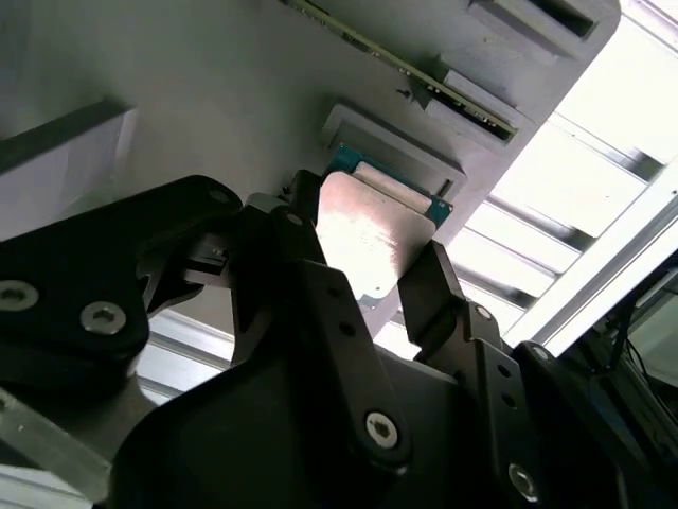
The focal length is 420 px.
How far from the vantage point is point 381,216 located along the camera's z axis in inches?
5.70

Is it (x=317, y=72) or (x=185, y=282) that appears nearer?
(x=185, y=282)

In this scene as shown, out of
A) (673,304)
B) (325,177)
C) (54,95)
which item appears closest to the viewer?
(325,177)

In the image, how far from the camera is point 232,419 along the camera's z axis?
64 millimetres

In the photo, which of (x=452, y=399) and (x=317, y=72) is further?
(x=317, y=72)

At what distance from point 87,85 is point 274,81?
7.3 centimetres

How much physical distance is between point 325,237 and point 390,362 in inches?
2.68

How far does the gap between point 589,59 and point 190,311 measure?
20.5 cm

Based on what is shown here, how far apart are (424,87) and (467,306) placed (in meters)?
0.078

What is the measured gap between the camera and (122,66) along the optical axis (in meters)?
0.156

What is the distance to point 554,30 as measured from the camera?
12.3 centimetres

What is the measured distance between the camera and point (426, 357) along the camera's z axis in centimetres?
12.5

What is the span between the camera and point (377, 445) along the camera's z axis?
0.061 m

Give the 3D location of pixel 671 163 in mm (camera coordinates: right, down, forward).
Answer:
(140, -37, 174)

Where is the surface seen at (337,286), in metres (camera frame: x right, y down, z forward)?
(0.000, 0.008, 0.092)

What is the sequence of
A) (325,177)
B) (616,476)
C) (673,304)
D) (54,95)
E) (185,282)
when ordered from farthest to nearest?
(673,304) > (54,95) > (325,177) > (185,282) > (616,476)

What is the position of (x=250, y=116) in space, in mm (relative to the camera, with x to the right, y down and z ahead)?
(-34, -53, 164)

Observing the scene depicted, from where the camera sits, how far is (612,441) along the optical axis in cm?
9.0

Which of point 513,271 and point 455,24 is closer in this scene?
point 455,24

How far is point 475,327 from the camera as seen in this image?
114mm

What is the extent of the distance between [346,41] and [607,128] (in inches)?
4.33

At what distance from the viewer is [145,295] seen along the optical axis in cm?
9.2
